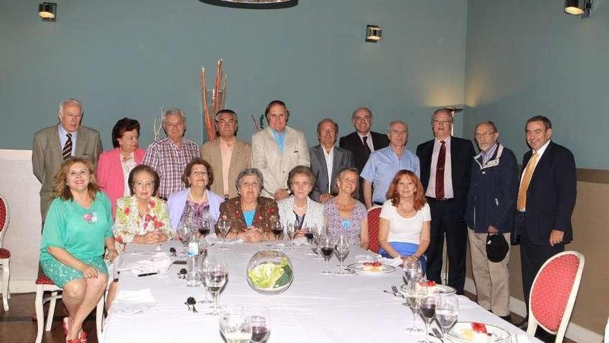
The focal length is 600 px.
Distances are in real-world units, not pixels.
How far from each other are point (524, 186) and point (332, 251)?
92.2 inches

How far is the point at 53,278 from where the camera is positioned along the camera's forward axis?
3754 mm

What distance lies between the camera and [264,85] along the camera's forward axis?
6547 mm

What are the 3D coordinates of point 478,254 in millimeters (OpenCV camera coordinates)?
(1509, 720, 5160)

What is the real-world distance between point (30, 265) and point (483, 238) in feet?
14.0

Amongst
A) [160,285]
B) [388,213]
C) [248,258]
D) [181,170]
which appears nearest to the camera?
[160,285]

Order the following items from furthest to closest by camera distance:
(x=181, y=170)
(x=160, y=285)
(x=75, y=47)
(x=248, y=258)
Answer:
(x=75, y=47), (x=181, y=170), (x=248, y=258), (x=160, y=285)

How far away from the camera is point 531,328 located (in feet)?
8.65

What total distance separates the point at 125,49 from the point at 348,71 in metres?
2.43

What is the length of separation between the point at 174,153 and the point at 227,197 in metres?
0.57

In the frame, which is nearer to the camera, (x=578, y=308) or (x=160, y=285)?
(x=160, y=285)

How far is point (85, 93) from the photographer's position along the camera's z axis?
6199 millimetres

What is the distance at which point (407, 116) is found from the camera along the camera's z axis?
6887mm

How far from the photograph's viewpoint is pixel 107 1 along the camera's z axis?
620cm

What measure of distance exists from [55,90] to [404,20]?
3883mm

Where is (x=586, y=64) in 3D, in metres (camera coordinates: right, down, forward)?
(2.24, -0.85, 4.74)

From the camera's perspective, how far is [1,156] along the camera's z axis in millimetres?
5680

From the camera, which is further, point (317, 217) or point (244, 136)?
point (244, 136)

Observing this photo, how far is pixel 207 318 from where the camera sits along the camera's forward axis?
215 cm

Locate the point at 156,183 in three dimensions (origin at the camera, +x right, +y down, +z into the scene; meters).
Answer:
(-1.02, 0.09, 4.09)

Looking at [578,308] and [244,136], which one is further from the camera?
[244,136]

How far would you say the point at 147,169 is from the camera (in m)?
4.03

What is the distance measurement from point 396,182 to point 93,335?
2.46 meters
